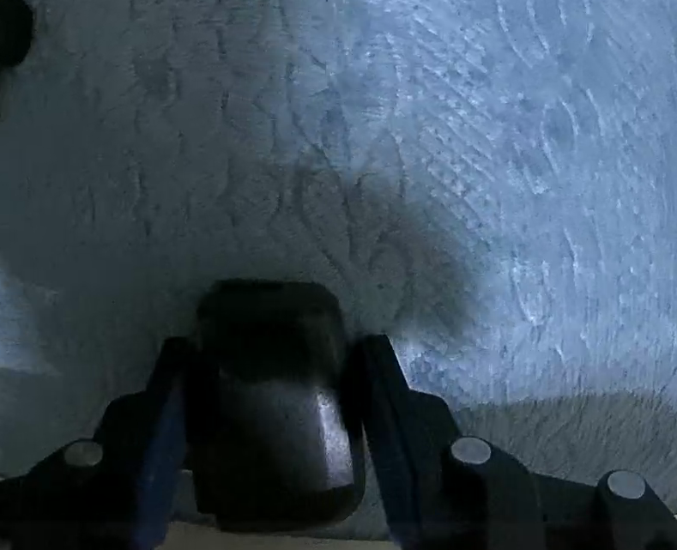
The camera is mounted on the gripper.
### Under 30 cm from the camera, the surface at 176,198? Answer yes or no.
Yes

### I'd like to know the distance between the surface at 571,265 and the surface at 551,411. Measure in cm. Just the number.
3.5

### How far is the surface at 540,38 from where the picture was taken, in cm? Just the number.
9.6

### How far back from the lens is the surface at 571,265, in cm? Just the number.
10.6

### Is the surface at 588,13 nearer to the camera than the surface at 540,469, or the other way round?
surface at 588,13

